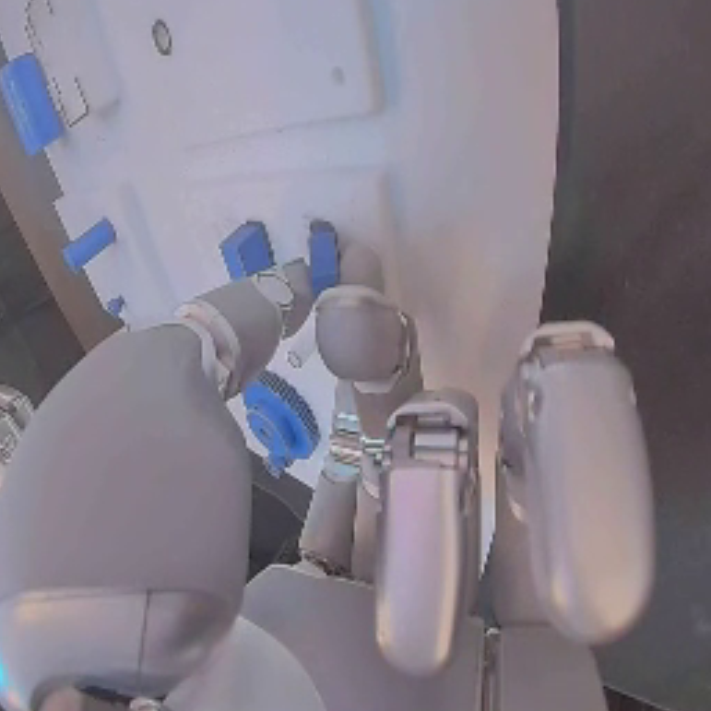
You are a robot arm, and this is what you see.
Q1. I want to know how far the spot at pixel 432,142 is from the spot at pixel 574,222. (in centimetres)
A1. ~4.4 centimetres

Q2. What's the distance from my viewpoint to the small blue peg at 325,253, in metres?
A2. It's roughly 0.126 metres from the lens.

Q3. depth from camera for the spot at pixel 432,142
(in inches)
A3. The depth is 4.1 inches.

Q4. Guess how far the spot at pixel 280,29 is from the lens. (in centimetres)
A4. I'd estimate 9.7 centimetres.

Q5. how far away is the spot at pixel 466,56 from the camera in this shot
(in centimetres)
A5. The depth is 8.5 centimetres.

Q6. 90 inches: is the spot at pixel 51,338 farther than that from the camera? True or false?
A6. False.

